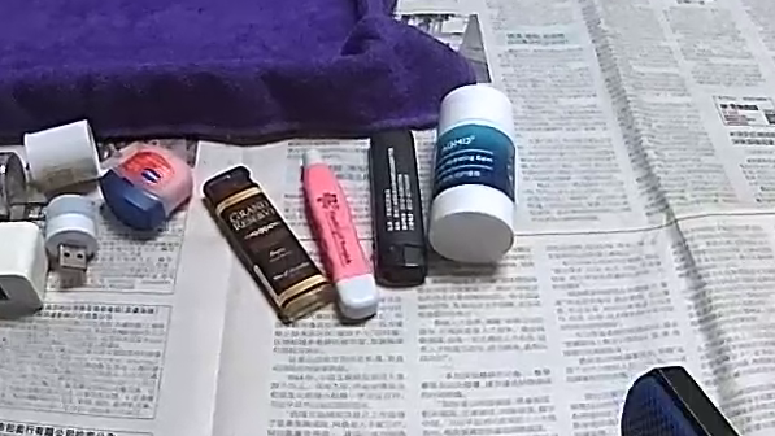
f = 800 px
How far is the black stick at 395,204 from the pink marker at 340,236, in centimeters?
2.9 cm.
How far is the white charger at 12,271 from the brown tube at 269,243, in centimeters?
10.9 cm.
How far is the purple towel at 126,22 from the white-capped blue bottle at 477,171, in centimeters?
23.5 cm.
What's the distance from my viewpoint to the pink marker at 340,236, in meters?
0.335 m.
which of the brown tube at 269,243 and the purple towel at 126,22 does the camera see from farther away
The purple towel.
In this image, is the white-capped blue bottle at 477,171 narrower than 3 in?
Yes.
